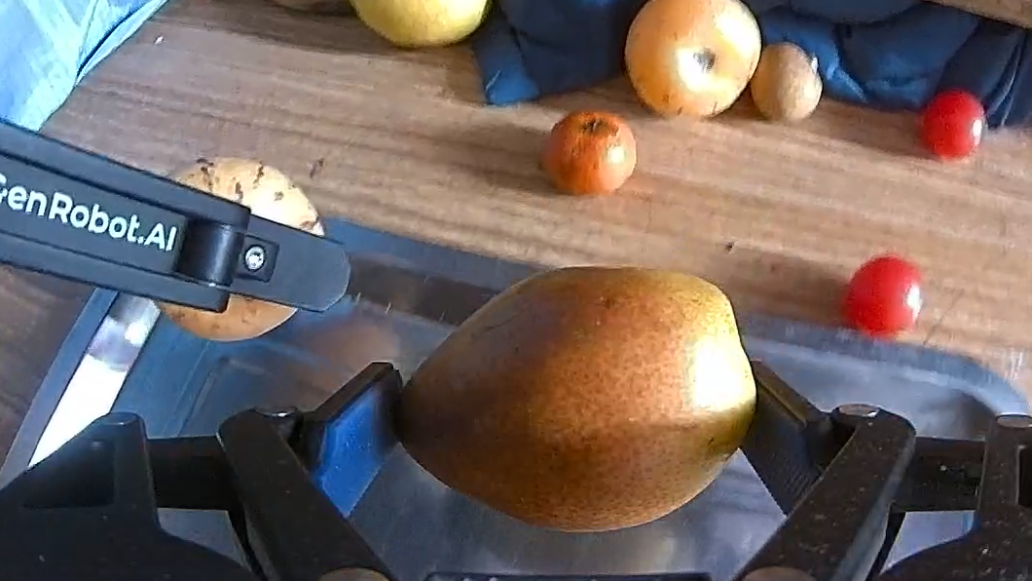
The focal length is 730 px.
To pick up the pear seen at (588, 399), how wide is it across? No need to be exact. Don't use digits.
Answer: Six centimetres
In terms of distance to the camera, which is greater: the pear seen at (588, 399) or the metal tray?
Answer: The metal tray
